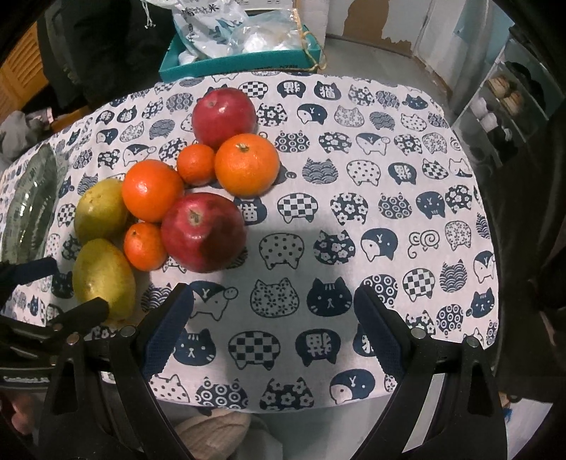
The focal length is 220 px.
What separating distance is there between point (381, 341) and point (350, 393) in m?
0.101

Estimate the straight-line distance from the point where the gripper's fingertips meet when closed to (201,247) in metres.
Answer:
0.063

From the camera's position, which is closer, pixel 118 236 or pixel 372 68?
pixel 118 236

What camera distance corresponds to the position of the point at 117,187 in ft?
0.574

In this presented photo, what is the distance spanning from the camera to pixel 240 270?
0.636 feet

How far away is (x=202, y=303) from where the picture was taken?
0.175 metres

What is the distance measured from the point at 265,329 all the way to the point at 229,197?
0.439 feet

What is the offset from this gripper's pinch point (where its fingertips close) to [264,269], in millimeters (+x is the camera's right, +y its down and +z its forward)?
(-9, 0, 65)

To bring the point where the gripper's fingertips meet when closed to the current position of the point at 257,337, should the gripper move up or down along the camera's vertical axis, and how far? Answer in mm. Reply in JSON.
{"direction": "down", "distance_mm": 52}

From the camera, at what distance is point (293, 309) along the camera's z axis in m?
0.176

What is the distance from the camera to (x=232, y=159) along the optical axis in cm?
18.1

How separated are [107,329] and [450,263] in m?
0.364

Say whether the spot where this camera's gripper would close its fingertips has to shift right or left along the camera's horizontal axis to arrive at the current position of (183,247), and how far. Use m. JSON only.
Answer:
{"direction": "left", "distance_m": 0.068}

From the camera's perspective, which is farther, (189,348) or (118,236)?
(118,236)

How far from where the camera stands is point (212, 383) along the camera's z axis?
13.5 cm

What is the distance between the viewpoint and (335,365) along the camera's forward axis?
0.488 feet

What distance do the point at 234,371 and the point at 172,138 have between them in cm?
27.0

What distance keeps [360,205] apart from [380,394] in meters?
0.187

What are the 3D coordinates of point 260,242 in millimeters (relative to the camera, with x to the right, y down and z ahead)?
(-12, 13, 205)

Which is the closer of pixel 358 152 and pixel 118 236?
pixel 118 236

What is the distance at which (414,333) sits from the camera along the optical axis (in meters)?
0.068

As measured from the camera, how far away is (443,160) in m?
0.217

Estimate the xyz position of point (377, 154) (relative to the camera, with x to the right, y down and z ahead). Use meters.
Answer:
(0.128, -0.092, 0.236)

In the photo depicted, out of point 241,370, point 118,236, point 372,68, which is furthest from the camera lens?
point 372,68

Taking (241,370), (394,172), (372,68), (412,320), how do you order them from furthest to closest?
(372,68) > (394,172) > (412,320) > (241,370)

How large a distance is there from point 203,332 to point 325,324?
10.2 cm

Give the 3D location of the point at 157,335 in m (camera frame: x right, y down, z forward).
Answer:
(-0.047, 0.043, 0.071)
